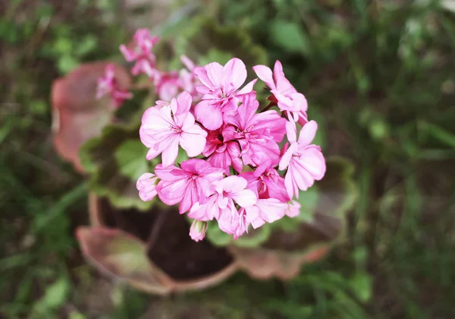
- Along whichever side is longest, how long is the green leaf at pixel <120, 257>?
- ~8.1 cm
- Q: distance between the terracotta pot at pixel <151, 250> and the green leaf at pixel <120, 257>?
- ~3.0 cm
